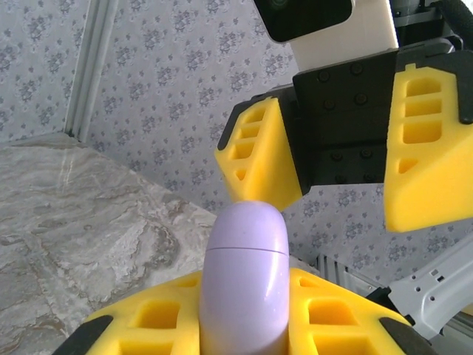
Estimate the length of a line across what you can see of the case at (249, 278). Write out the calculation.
Physical size ≈ 1.9 cm
Edges: (202, 278), (288, 278)
Size in the image = 288 - 202 = 86 px
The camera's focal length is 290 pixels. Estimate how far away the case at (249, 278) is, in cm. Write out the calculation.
Distance from the camera = focal length · physical size / size in the image = 290 · 1.9 / 86 = 6.4 cm
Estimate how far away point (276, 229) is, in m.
0.069
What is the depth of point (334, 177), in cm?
17.3
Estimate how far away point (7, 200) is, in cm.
46.1
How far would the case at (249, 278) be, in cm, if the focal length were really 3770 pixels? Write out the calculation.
Distance from the camera = focal length · physical size / size in the image = 3770 · 1.9 / 86 = 83.3 cm
